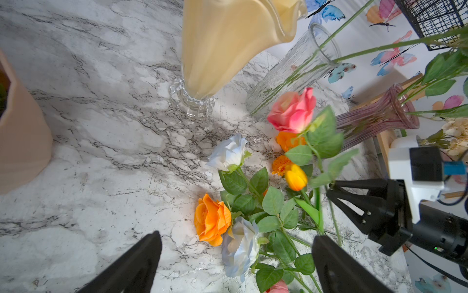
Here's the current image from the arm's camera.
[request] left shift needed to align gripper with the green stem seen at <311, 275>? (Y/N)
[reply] N.
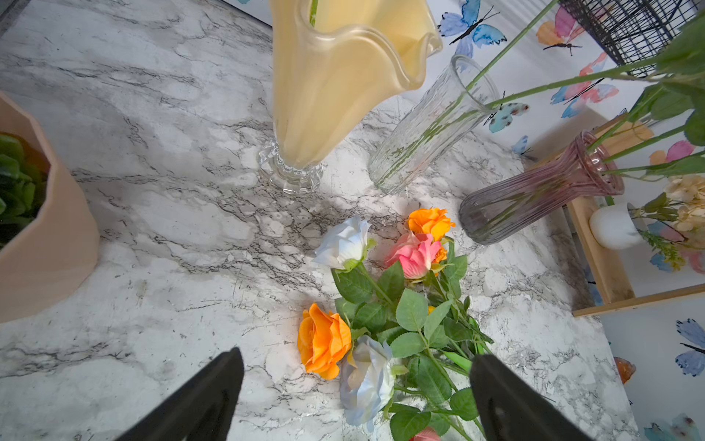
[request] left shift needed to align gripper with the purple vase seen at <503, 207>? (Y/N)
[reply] N.
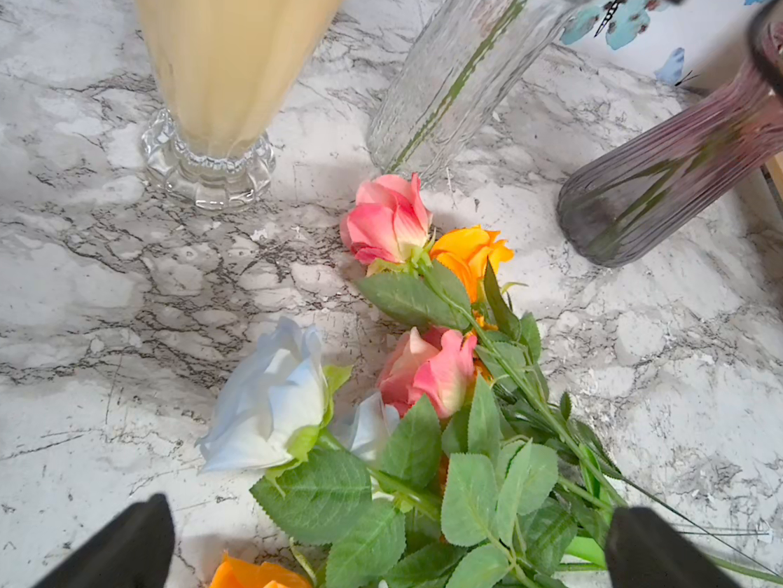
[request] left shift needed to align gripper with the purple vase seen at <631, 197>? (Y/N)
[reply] N.
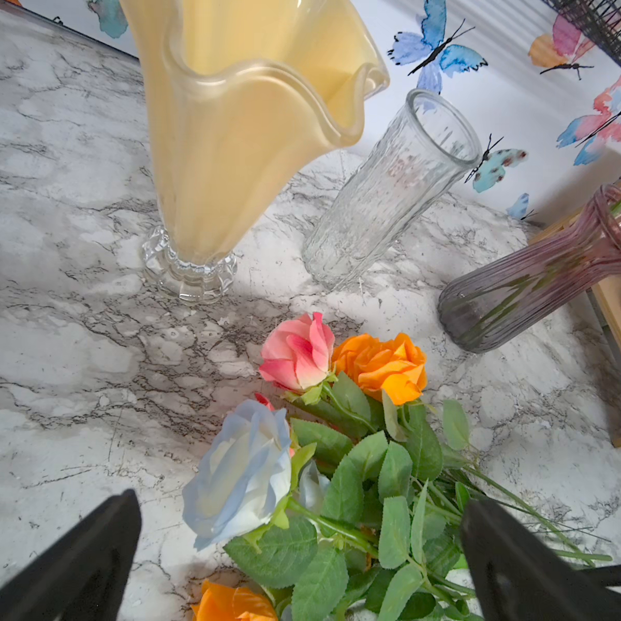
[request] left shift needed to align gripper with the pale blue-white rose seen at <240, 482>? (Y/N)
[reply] Y.
